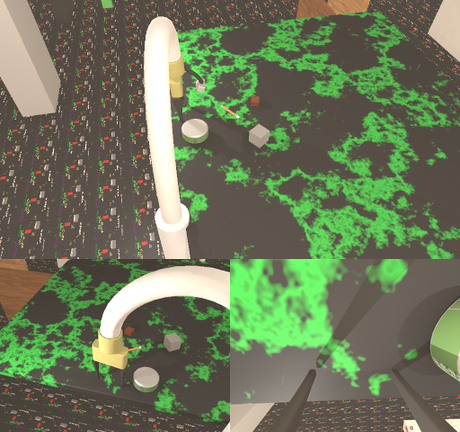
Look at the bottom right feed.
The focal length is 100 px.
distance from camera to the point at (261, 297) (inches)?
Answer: It's about 3.6 inches away.
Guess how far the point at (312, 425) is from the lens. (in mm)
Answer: Somewhere near 1498 millimetres.
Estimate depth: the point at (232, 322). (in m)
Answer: Roughly 0.100 metres.
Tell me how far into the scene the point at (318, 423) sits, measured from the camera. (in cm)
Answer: Somewhere near 147.5 centimetres.
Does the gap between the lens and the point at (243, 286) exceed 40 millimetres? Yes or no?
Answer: Yes
